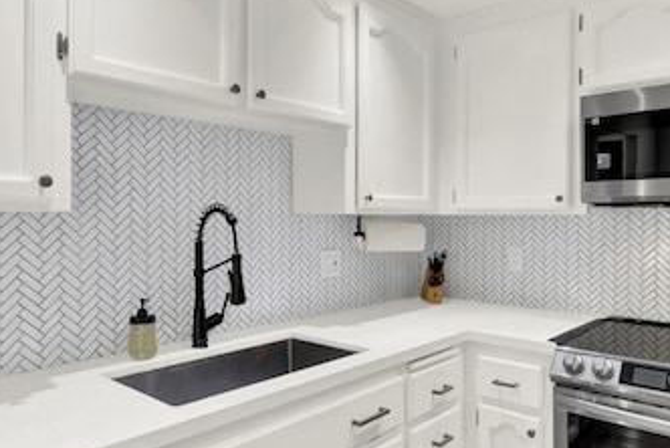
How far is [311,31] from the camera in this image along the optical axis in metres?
1.91

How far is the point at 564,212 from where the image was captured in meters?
2.21

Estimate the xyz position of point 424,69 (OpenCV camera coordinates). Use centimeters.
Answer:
(41, -69, 248)

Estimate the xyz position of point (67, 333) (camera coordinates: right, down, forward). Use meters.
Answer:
(-0.77, 0.32, 1.63)

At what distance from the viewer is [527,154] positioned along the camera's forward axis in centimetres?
229

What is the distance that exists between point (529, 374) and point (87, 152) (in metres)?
1.62

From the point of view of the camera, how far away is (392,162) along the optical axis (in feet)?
7.56

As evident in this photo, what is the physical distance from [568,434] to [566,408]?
89 mm

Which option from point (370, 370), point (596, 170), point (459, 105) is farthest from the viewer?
point (459, 105)

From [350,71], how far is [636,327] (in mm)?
1497

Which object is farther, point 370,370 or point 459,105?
point 459,105

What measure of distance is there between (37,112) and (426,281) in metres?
1.99

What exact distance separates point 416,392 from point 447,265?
117 cm

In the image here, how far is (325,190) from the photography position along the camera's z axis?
7.09 feet

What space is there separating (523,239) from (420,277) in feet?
1.95

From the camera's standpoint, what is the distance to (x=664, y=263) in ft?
7.25

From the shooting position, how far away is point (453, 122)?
8.26 feet

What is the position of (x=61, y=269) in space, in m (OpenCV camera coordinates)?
(-0.78, 0.13, 1.62)

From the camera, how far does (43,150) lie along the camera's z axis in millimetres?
1280

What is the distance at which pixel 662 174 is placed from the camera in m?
1.88

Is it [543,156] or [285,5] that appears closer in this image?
[285,5]

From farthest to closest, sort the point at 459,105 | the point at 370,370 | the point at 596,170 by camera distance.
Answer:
the point at 459,105 → the point at 596,170 → the point at 370,370
